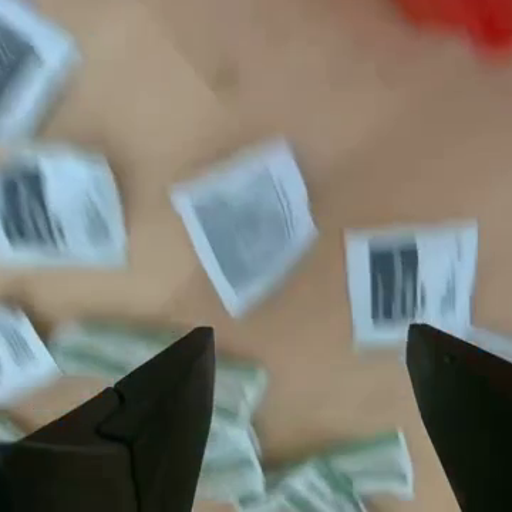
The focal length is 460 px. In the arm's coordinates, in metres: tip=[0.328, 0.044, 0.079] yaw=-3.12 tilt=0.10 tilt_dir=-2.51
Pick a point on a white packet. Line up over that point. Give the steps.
White packet: pixel (241, 206)
Spot straight below the gripper: (274, 250)
Error right in the picture ~ -0.014 m
Error up in the picture ~ 0.018 m
Picture right, in the arm's axes = (cos(yaw), sin(yaw)) = (cos(-3.12), sin(-3.12)) = (-1.000, -0.022)
Picture up, in the arm's axes = (-sin(yaw), cos(yaw)) = (0.022, -1.000)
Move = error right * picture right + error up * picture up = -0.014 * (-1.000, -0.022) + 0.018 * (0.022, -1.000) = (0.014, -0.018) m
New position = tip + move = (0.328, 0.044) + (0.014, -0.018) = (0.342, 0.026) m
Length of the move = sqrt(0.014**2 + (-0.018)**2) = 0.023 m
Lined up before the move (within 0.02 m)? 0.023 >= 0.02, so no
